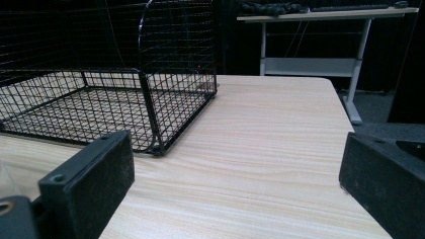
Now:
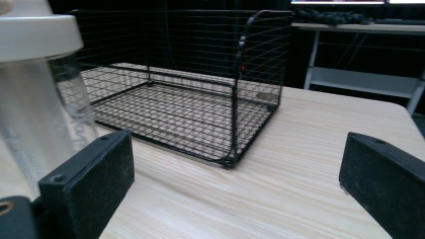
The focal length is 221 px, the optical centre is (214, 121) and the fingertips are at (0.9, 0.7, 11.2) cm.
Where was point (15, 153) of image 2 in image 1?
out of view
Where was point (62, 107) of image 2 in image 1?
out of view
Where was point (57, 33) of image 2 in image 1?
out of view
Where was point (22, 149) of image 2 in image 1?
out of view
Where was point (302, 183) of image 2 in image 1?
[229, 159]
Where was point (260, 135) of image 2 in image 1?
[194, 121]
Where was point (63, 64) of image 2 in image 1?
out of view
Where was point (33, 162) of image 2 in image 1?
out of view
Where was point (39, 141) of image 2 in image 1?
out of view
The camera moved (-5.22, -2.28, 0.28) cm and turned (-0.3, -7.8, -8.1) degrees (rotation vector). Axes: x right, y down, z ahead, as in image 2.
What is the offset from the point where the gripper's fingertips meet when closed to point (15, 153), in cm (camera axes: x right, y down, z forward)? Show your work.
In image 1: out of view, so can't triangulate
Depth ≈ 13.7 cm
Right of the camera ≈ -12.5 cm
Down from the camera ≈ 2.0 cm
From the fingertips = (right, down, depth) - fingertips = (-12.5, 2.0, 13.7) - (0.9, 0.7, 11.2) = (-13.4, 1.3, 2.5) cm
Between the fingers? no
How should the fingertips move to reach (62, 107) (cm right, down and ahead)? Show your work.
In image 1: out of view, so can't triangulate
Depth ≈ 14.3 cm
Right of the camera = (x - centre x) · depth / focal length = (62 - 214) · 14.3 / 221 = -9.8 cm
Down from the camera = (y - centre y) · depth / focal length = (107 - 121) · 14.3 / 221 = -0.9 cm
From the fingertips = (right, down, depth) - fingertips = (-9.8, -0.9, 14.3) - (0.9, 0.7, 11.2) = (-10.7, -1.6, 3.1) cm
Between the fingers? no
